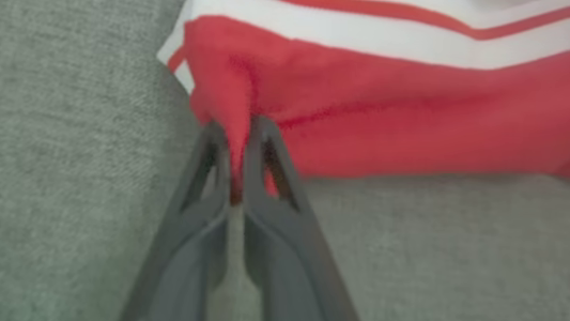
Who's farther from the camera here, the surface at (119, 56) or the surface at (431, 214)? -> The surface at (431, 214) is further.
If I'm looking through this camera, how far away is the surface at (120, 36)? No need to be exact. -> The depth is 0.12 metres.
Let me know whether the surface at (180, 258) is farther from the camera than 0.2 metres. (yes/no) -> no
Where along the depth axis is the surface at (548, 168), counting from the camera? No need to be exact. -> Looks like 0.16 metres.
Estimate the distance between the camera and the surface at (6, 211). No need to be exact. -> Estimated at 0.10 metres.
